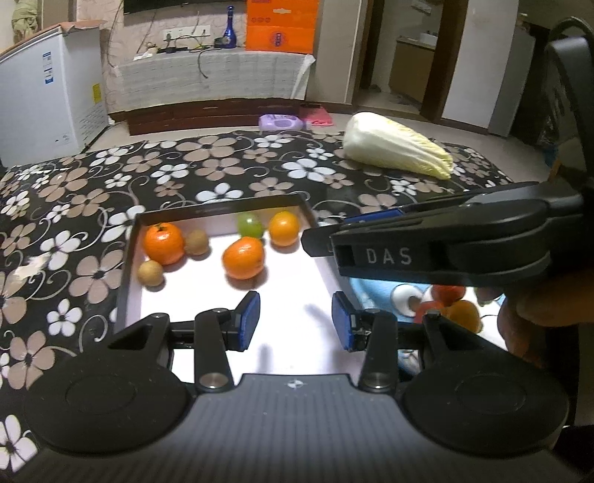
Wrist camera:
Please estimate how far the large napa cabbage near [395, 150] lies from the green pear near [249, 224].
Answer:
27.6 centimeters
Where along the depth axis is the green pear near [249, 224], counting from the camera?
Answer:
27.1 centimeters
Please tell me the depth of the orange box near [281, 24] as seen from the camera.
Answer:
129.4 centimeters
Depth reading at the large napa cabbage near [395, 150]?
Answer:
40.9 centimeters
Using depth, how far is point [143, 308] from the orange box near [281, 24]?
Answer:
168.7 centimeters
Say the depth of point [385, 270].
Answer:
9.9 centimeters
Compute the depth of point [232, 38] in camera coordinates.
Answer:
149.9 centimeters
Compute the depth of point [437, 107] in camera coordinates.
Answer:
231.4 centimeters
